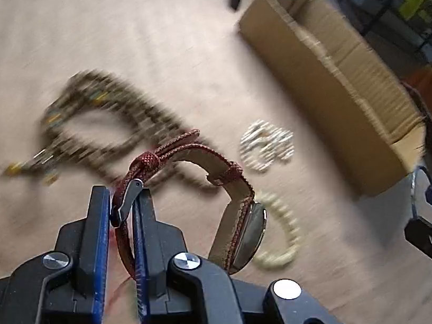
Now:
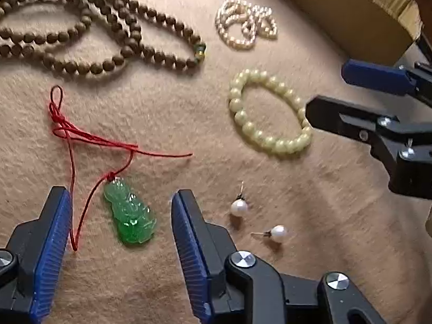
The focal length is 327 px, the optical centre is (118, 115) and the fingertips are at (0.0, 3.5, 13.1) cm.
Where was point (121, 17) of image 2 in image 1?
[165, 136]
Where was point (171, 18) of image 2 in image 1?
[206, 140]
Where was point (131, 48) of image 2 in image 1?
[169, 170]
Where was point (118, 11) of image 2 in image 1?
[163, 130]
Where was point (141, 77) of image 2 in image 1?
[173, 195]
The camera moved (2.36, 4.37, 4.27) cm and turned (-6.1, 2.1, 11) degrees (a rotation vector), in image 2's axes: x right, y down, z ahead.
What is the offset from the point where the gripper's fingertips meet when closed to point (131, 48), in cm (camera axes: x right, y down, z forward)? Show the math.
In image 1: (169, 170)
Lens distortion: small
With the camera's turn undone = (169, 170) rotated by (6.1, -2.1, -11) degrees = (162, 125)
Parallax in y = 125 − 48 = 77 px
Pixels from centre = 125 − 115 = 10 px
Depth = (focal length × move down − pixels from centre × move ahead) ÷ parallax = (327 × 4.37 − 10 × 4.27) ÷ 77 = (1428.99 − 42.7) ÷ 77 = 1386.29 ÷ 77 = 18.0 cm
Right of the camera = (x − centre x) × depth ÷ focal length = (131 − 118) × 18.0 ÷ 327 = 0.7 cm
Down from the camera = (y − centre y) × depth ÷ focal length = (48 − 115) × 18.0 ÷ 327 = -3.7 cm
Offset = (right, down, depth) − fingertips = (0.7, -3.7, 18.0) − (0.0, 3.5, 13.1) = (0.7, -7.2, 4.9) cm
Between the fingers? no
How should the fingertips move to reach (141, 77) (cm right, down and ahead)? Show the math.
In image 1: (173, 195)
Lens distortion: small
With the camera's turn undone = (173, 195) rotated by (6.1, -2.1, -11) degrees = (171, 148)
Parallax in y = 148 − 77 = 71 px
Pixels from centre = 148 − 115 = 33 px
Depth = (focal length × move down − pixels from centre × move ahead) ÷ parallax = (327 × 4.37 − 33 × 4.27) ÷ 71 = (1428.99 − 140.91) ÷ 71 = 1288.08 ÷ 71 = 18.1 cm
Right of the camera = (x − centre x) × depth ÷ focal length = (141 − 118) × 18.1 ÷ 327 = 1.3 cm
Down from the camera = (y − centre y) × depth ÷ focal length = (77 − 115) × 18.1 ÷ 327 = -2.1 cm
Offset = (right, down, depth) − fingertips = (1.3, -2.1, 18.1) − (0.0, 3.5, 13.1) = (1.3, -5.6, 5.0) cm
Between the fingers? no
